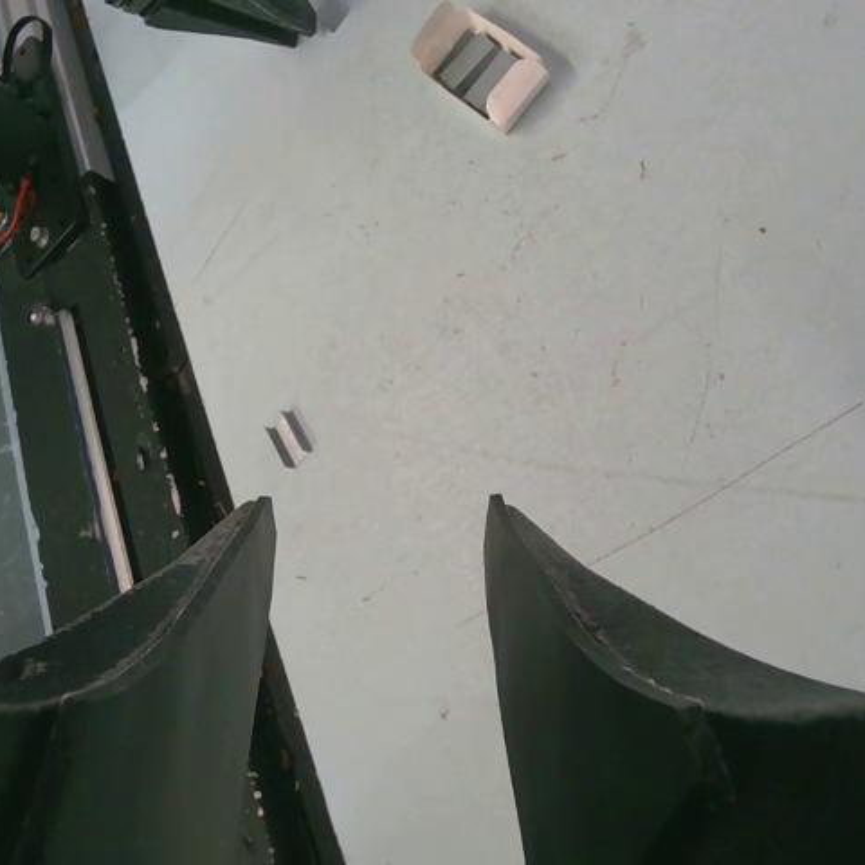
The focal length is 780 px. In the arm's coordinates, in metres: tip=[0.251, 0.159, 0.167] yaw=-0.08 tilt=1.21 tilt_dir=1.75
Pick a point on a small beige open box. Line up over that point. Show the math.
Small beige open box: at (482, 67)
Where the gripper would land: (625, 567)
Offset right in the picture: about -0.045 m
Offset up in the picture: about 0.221 m
Picture right, in the arm's axes = (cos(yaw), sin(yaw)) = (cos(-0.08), sin(-0.08)) = (0.997, -0.080)
Picture up, in the arm's axes = (-sin(yaw), cos(yaw)) = (0.080, 0.997)
Move = offset right * picture right + offset up * picture up = -0.045 * (0.997, -0.080) + 0.221 * (0.080, 0.997) = (-0.027, 0.224) m
New position = tip + move = (0.251, 0.159) + (-0.027, 0.224) = (0.224, 0.383) m
Length of the move = sqrt((-0.027)^2 + 0.224^2) = 0.226 m
Lined up already (within 0.02 m)? 0.226 >= 0.02, so no
